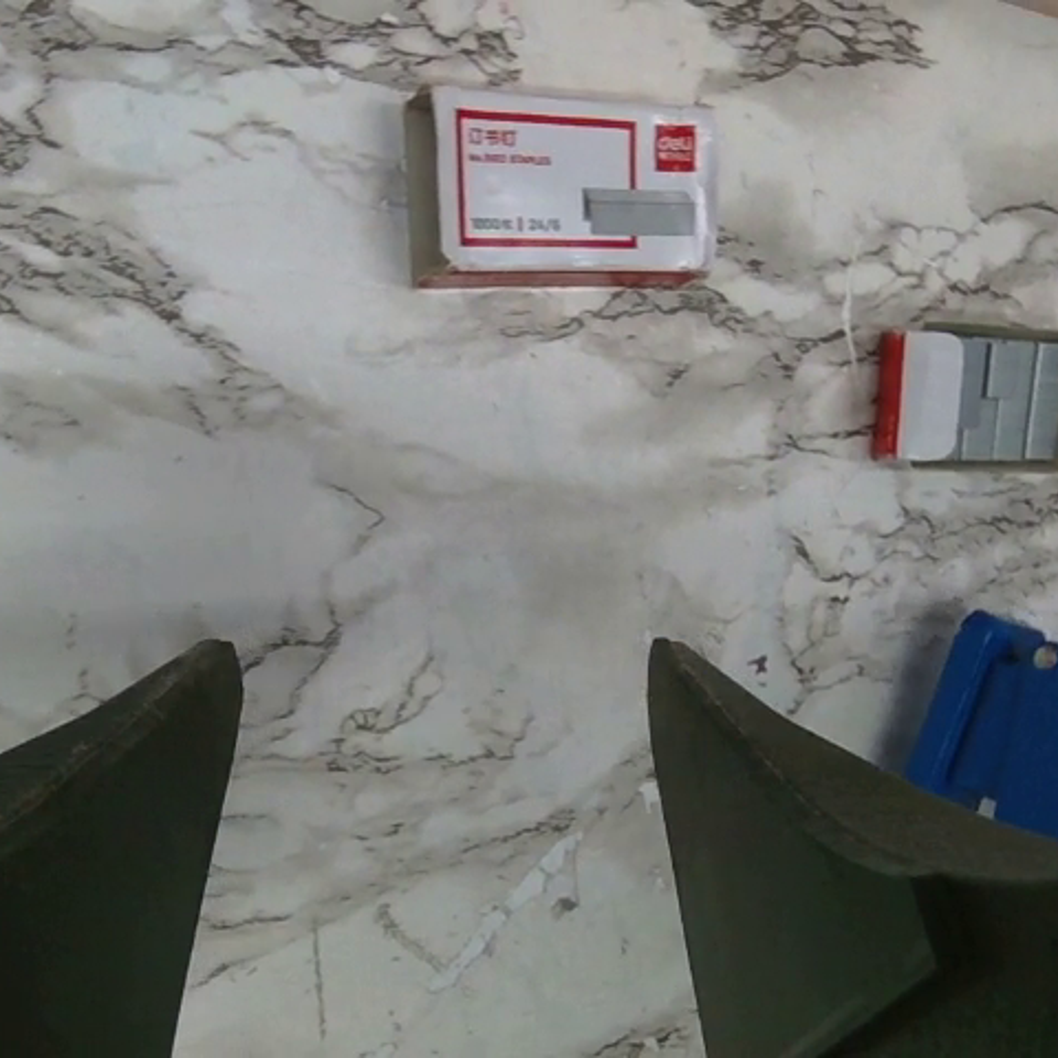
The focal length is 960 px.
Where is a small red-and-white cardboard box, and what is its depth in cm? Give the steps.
Pixel: (558, 186)
Edges: (559, 97), (561, 284)
Size in the image = √((561 − 559)² + (284 − 97)²) = 187 px
Actual size ≈ 3.8 cm
Depth = focal length × actual size / size in the image = 960 × 3.8 / 187 = 19.5 cm
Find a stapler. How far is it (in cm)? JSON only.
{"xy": [1019, 732], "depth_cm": 26.4}
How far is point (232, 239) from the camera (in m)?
0.19
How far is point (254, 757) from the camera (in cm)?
21.3
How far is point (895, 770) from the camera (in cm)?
29.2
